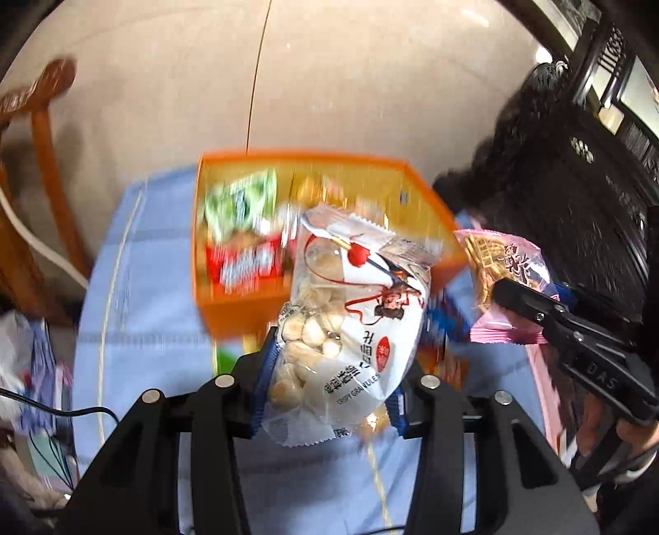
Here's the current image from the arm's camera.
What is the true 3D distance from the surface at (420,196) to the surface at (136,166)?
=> 0.520 metres
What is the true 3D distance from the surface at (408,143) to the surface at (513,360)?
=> 0.470 metres
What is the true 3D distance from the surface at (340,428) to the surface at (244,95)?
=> 0.432 metres
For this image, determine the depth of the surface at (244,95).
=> 0.315 metres
